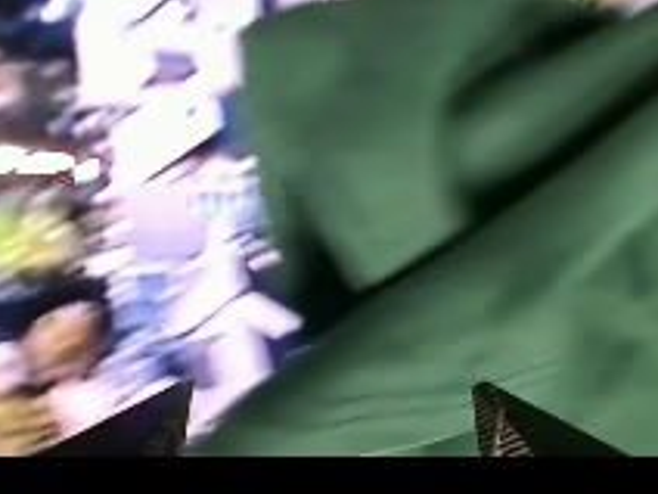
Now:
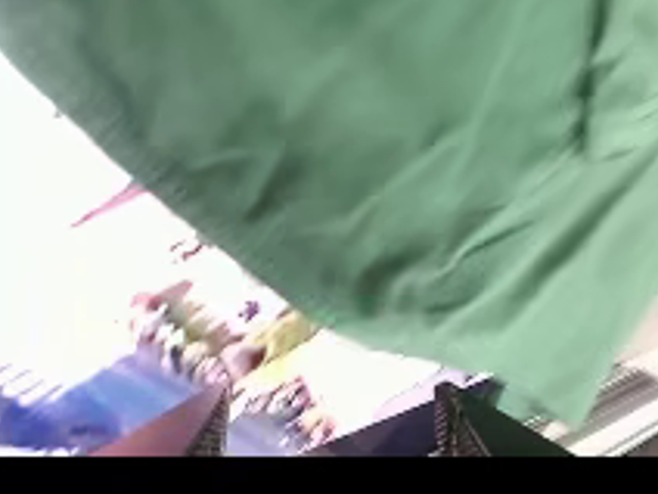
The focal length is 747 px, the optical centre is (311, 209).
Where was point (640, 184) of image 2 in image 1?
out of view
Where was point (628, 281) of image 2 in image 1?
out of view
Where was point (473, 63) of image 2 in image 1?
out of view
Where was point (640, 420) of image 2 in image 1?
out of view
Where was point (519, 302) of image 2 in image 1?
out of view
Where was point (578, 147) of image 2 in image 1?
out of view
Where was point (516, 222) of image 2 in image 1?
out of view
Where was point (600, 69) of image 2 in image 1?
out of view
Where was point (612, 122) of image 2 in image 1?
out of view
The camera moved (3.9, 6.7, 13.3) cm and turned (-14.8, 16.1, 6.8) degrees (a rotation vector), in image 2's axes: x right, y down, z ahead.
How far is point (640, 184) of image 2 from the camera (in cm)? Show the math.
Same point in image 1: out of view, so can't triangulate
Depth by eye ≈ 31.8 cm
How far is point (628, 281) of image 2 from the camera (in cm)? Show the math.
Same point in image 1: out of view, so can't triangulate
Depth by eye ≈ 34.0 cm
